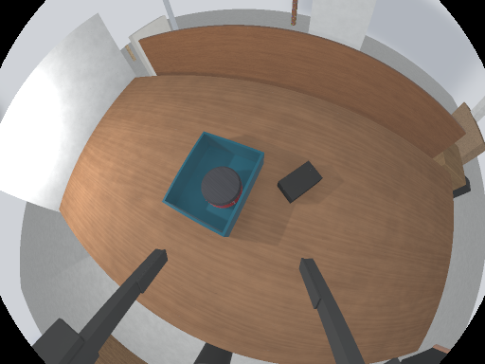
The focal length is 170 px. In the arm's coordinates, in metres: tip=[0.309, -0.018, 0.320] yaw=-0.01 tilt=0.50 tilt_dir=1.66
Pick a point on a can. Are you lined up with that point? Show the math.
Can: at (222, 187)
Going straight down, the gripper lands at: (249, 245)
Gap right in the picture: about -0.057 m
Gap up in the picture: about 0.113 m
Picture right, in the arm's axes = (cos(yaw), sin(yaw)) = (cos(-0.01), sin(-0.01)) = (1.000, -0.010)
Picture up, in the arm's axes = (-sin(yaw), cos(yaw)) = (0.010, 1.000)
Move = gap right * picture right + gap up * picture up = -0.057 * (1.000, -0.010) + 0.113 * (0.010, 1.000) = (-0.056, 0.114) m
Target = tip + move = (0.309, -0.018) + (-0.056, 0.114) = (0.253, 0.096) m
Distance to move = sqrt((-0.056)^2 + 0.114^2) = 0.127 m
Lined up (within 0.02 m)? 0.127 >= 0.02, so no
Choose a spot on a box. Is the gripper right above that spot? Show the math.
Box: at (298, 181)
Going straight down, the gripper lands at: (249, 245)
Gap right in the picture: about 0.100 m
Gap up in the picture: about 0.131 m
Picture right, in the arm's axes = (cos(yaw), sin(yaw)) = (cos(-0.01), sin(-0.01)) = (1.000, -0.010)
Picture up, in the arm's axes = (-sin(yaw), cos(yaw)) = (0.010, 1.000)
Move = gap right * picture right + gap up * picture up = 0.100 * (1.000, -0.010) + 0.131 * (0.010, 1.000) = (0.101, 0.130) m
Target = tip + move = (0.309, -0.018) + (0.101, 0.130) = (0.410, 0.112) m
Distance to move = sqrt(0.101^2 + 0.130^2) = 0.165 m
Lined up (within 0.02 m)? 0.165 >= 0.02, so no
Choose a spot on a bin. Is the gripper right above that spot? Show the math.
Bin: at (196, 169)
Going straight down, the gripper lands at: (249, 245)
Gap right in the picture: about -0.133 m
Gap up in the picture: about 0.168 m
Picture right, in the arm's axes = (cos(yaw), sin(yaw)) = (cos(-0.01), sin(-0.01)) = (1.000, -0.010)
Picture up, in the arm's axes = (-sin(yaw), cos(yaw)) = (0.010, 1.000)
Move = gap right * picture right + gap up * picture up = -0.133 * (1.000, -0.010) + 0.168 * (0.010, 1.000) = (-0.131, 0.169) m
Target = tip + move = (0.309, -0.018) + (-0.131, 0.169) = (0.178, 0.151) m
Distance to move = sqrt((-0.131)^2 + 0.169^2) = 0.214 m
Lined up (within 0.02 m)? 0.214 >= 0.02, so no
